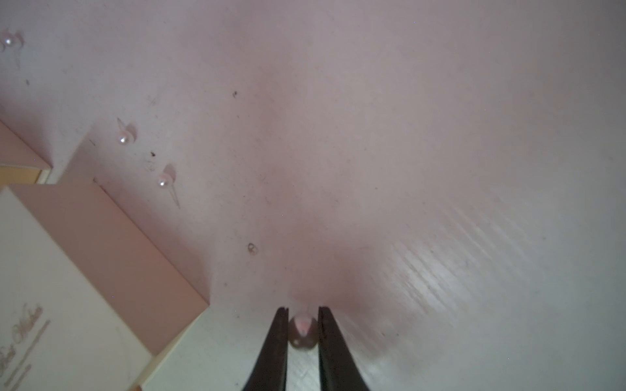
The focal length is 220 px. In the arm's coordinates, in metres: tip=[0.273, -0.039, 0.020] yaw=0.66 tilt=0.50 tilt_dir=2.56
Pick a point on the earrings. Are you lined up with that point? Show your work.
Earrings: at (162, 182)
Going straight down, the gripper lands at: (304, 320)
Gap right in the image ≈ -0.076 m
Gap up in the image ≈ 0.057 m
Image right, in the arm's axes = (cos(yaw), sin(yaw)) = (cos(0.66), sin(0.66)) = (0.790, 0.613)
Image up, in the arm's axes = (-sin(yaw), cos(yaw)) = (-0.613, 0.790)
Move = gap right · image right + gap up · image up = -0.076 · (0.790, 0.613) + 0.057 · (-0.613, 0.790) = (-0.095, -0.002) m
Goal = tip + move = (0.273, -0.039) + (-0.095, -0.002) = (0.178, -0.041) m
Length of the move = √((-0.095)² + (-0.002)²) = 0.095 m
Lined up (within 0.02 m)? 0.095 ≥ 0.02, so no
